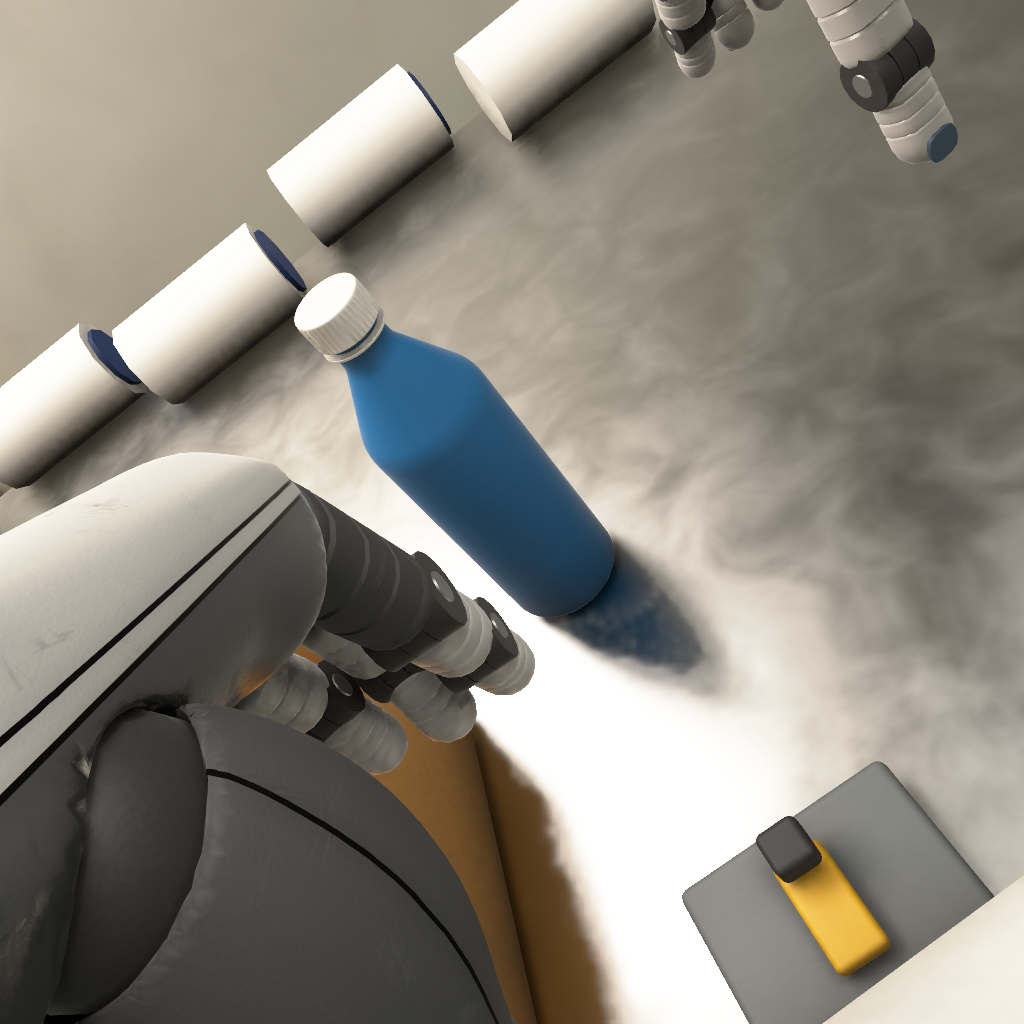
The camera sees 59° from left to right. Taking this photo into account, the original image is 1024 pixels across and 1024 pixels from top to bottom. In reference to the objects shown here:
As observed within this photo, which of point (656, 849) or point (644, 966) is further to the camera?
point (656, 849)

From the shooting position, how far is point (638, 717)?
44.9cm

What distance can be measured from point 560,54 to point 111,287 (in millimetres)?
1338

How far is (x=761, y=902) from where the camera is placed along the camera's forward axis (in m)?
0.36

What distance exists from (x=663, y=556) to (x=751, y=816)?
14.9 centimetres

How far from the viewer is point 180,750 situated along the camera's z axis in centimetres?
10.0

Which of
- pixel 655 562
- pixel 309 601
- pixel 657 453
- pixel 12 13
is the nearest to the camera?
pixel 309 601

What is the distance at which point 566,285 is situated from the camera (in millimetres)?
679

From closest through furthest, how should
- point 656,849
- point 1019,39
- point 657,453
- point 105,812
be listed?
point 105,812, point 656,849, point 657,453, point 1019,39

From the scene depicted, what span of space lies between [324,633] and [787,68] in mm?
634

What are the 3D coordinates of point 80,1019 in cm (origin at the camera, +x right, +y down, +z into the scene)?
(-4.5, 5.3, 9.6)

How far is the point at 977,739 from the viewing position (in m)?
0.37

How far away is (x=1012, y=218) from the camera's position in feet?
1.66

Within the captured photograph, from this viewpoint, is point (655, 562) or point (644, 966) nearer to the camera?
point (644, 966)

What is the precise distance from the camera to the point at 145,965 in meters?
0.09

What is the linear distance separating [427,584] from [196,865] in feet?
0.41

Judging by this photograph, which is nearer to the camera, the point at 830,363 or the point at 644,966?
the point at 644,966

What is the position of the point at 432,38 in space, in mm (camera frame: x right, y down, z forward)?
(-154, -915, 1761)

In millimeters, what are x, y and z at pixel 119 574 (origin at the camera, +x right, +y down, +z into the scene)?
(-48, 8, 111)

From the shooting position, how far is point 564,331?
2.131ft

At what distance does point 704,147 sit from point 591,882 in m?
0.53

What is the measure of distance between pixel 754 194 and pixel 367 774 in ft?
1.97

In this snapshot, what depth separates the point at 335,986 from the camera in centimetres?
9.8
